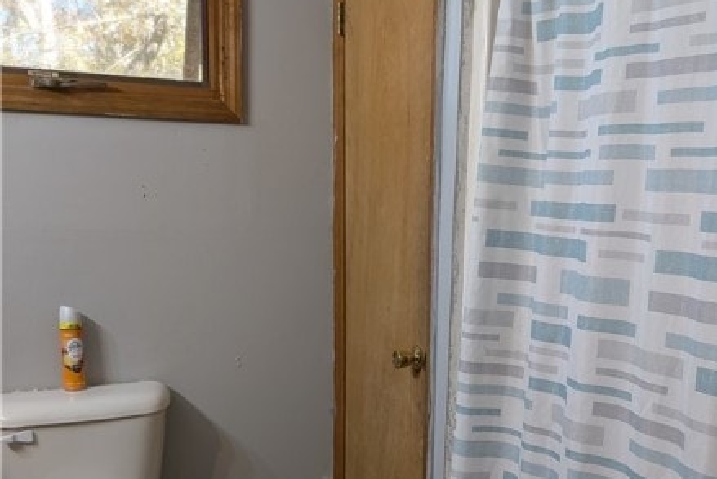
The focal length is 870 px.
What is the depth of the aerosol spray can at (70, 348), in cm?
220.7
